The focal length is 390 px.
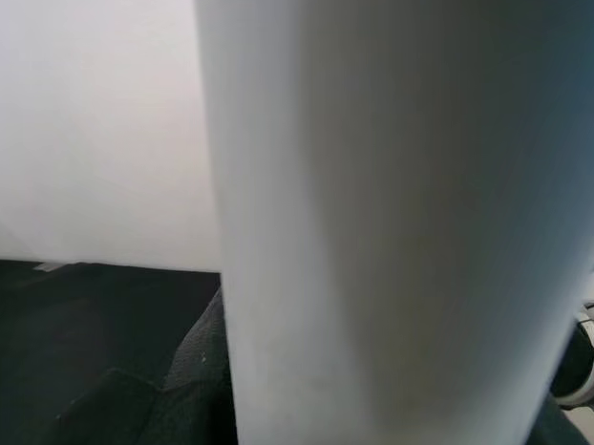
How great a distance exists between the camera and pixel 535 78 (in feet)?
0.30

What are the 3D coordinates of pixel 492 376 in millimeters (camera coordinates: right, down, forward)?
(40, 31, 77)

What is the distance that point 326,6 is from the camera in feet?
0.38

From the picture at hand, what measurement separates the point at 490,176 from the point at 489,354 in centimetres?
4.0

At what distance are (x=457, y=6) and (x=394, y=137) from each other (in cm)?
3.4

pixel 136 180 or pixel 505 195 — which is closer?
pixel 505 195

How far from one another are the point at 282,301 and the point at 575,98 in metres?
0.09

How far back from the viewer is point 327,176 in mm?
109

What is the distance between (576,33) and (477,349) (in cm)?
8.1

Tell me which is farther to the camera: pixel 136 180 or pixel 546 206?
pixel 136 180

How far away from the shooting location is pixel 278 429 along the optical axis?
0.07m

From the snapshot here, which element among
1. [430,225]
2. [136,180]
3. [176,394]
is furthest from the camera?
[136,180]

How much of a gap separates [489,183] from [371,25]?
0.05 metres

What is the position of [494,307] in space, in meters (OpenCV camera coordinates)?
(0.043, 0.019, 0.084)

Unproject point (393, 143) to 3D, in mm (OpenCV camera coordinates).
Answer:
(25, -20, 97)

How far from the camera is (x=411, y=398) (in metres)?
0.07

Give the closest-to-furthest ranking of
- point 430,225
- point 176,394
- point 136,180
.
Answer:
point 176,394
point 430,225
point 136,180

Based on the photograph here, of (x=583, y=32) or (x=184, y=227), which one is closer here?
(x=583, y=32)

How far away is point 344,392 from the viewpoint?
73mm

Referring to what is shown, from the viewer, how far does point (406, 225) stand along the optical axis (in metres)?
0.09

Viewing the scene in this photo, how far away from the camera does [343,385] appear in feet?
0.24

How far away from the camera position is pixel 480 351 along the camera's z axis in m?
0.08

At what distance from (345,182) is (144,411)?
69mm
